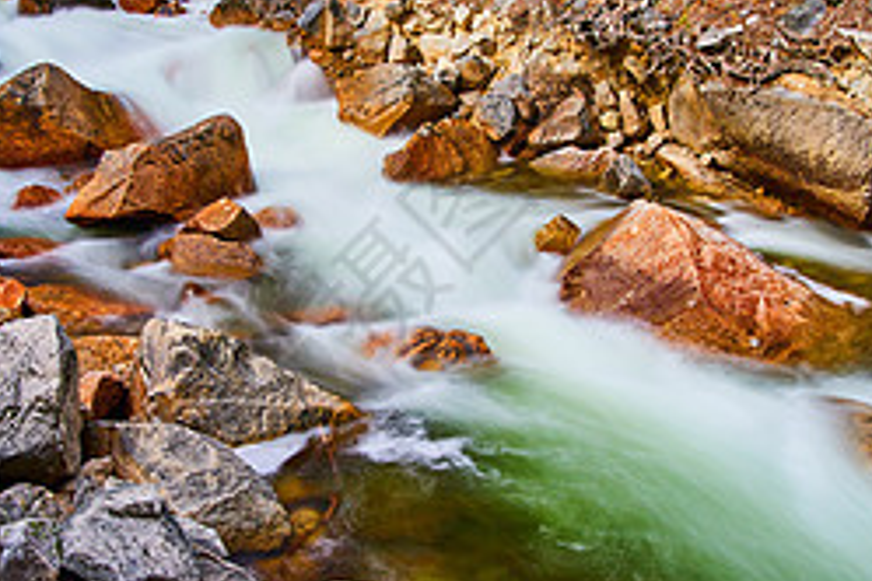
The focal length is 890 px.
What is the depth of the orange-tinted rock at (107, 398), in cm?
516.0
